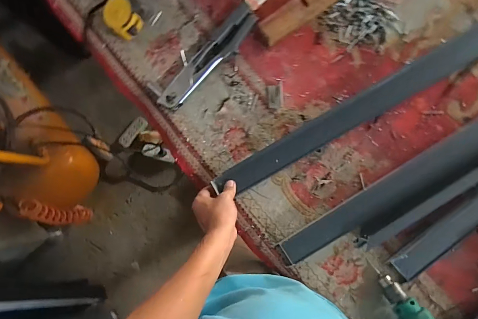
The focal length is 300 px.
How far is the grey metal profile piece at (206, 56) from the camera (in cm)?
59.2
